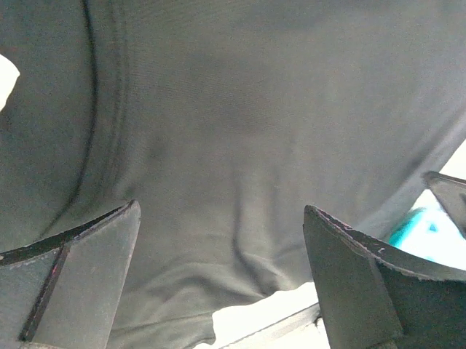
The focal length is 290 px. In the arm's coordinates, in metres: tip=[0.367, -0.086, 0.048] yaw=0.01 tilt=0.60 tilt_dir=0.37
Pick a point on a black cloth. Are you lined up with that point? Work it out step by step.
Black cloth: pixel (227, 114)
Going straight down, the gripper lands at: (189, 171)
Error right in the picture ≈ 0.026 m
Error up in the picture ≈ 0.032 m
Picture right, in the arm's axes = (cos(yaw), sin(yaw)) = (cos(0.01), sin(0.01)) = (1.000, 0.010)
Picture up, in the arm's axes = (-sin(yaw), cos(yaw)) = (-0.010, 1.000)
Move = error right × picture right + error up × picture up = 0.026 × (1.000, 0.010) + 0.032 × (-0.010, 1.000) = (0.026, 0.032) m
Target = tip + move = (0.367, -0.086) + (0.026, 0.032) = (0.393, -0.054) m
Distance to move = √(0.026² + 0.032²) = 0.041 m
Lined up (within 0.02 m)? 0.041 ≥ 0.02, so no
